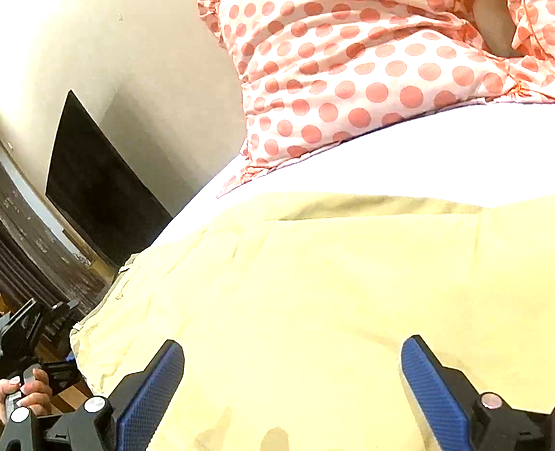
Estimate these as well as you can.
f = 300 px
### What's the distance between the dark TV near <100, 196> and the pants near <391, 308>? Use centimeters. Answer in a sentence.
I'd say 112.2 cm.

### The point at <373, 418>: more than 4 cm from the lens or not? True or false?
true

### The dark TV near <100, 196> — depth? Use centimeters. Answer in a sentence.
It's 98.4 cm away.

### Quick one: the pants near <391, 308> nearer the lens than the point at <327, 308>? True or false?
true

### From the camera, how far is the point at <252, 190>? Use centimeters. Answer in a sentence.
The point at <252, 190> sits about 43.0 cm away.

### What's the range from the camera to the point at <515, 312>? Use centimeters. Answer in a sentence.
The depth is 9.7 cm.

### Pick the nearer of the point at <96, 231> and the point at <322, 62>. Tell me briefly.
The point at <322, 62>, it seems.

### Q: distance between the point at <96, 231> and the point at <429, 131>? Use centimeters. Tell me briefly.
Around 146.0 cm.

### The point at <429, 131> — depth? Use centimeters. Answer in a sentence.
I'd say 27.4 cm.

